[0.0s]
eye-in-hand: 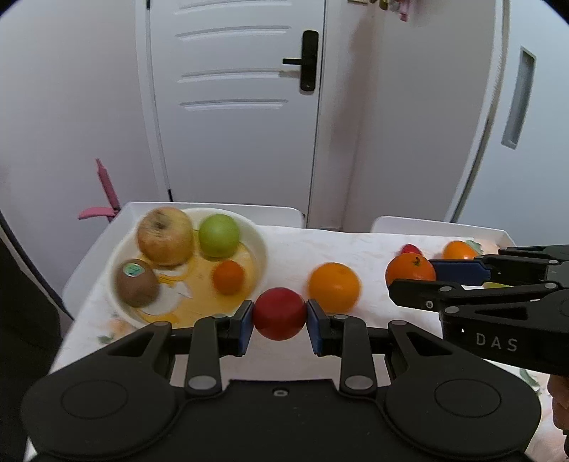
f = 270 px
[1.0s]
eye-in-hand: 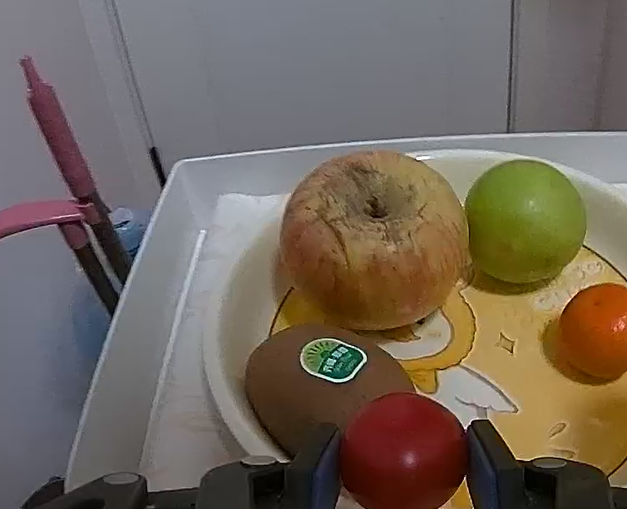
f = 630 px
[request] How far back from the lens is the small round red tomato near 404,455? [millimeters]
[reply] 131 mm
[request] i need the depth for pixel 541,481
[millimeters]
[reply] 99 mm
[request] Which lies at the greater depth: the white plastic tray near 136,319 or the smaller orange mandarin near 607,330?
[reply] The white plastic tray
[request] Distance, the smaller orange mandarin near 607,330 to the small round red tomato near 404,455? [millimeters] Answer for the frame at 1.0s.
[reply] 115 mm
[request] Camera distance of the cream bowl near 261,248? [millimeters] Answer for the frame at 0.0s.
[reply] 316 mm
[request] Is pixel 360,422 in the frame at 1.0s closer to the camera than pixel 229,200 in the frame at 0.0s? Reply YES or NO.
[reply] YES
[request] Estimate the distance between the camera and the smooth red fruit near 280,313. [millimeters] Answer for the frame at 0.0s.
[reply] 134 mm
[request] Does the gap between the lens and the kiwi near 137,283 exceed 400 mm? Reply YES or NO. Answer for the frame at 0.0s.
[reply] NO
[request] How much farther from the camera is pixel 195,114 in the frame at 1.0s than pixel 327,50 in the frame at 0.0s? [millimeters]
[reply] 429 mm
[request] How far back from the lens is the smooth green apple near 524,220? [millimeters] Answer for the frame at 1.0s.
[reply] 238 mm
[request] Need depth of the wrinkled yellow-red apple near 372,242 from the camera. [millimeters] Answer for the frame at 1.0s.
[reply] 217 mm
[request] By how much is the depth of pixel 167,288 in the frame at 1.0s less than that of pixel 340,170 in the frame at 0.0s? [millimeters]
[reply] 938 mm
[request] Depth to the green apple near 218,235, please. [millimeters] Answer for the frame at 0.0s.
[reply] 300 mm
